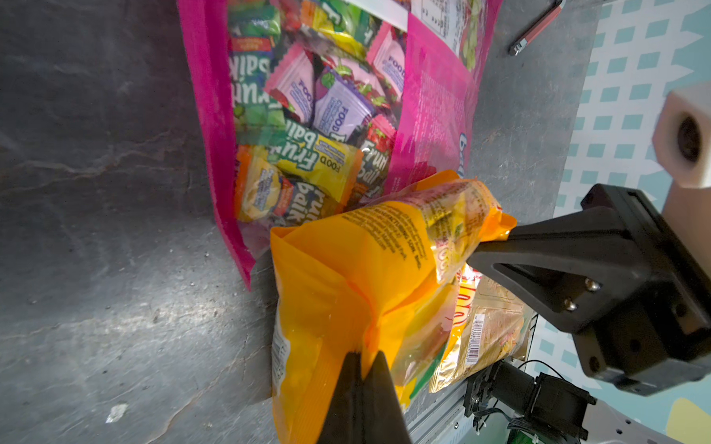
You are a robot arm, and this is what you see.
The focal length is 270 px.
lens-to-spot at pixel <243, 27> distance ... 9 cm.
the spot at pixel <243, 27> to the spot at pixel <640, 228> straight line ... 22 cm.
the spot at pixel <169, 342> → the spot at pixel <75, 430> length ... 4 cm.
